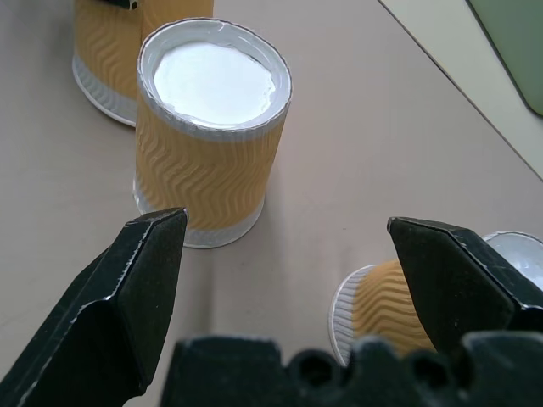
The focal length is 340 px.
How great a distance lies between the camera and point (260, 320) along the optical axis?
0.524ft

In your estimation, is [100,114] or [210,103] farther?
[100,114]

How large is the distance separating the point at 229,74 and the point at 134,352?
101 mm

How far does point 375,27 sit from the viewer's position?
0.315 m

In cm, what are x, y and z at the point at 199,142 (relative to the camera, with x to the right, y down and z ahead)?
(-2.3, -2.1, 11.5)

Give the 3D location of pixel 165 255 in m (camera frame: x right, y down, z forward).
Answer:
(-0.025, 0.013, 0.080)

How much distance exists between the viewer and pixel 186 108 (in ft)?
0.370

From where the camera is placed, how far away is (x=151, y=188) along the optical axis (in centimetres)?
14.2

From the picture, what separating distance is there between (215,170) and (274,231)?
2.69 inches

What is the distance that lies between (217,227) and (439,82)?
26.3 centimetres

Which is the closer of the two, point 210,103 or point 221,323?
point 210,103

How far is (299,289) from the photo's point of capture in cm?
17.3

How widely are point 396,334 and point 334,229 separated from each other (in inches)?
3.03

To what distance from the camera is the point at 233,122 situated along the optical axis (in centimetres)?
11.6

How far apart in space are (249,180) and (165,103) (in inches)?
1.75

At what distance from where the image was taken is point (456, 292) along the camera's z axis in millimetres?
71

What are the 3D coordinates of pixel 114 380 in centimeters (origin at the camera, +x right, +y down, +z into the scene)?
(-2.9, 3.3, 6.2)

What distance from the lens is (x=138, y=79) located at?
11.3 centimetres

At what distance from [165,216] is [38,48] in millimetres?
181

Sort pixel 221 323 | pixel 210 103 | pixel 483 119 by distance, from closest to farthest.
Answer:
pixel 210 103
pixel 221 323
pixel 483 119

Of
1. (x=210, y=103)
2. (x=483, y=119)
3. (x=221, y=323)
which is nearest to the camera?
(x=210, y=103)

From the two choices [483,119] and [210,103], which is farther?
[483,119]

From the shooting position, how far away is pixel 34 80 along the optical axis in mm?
185
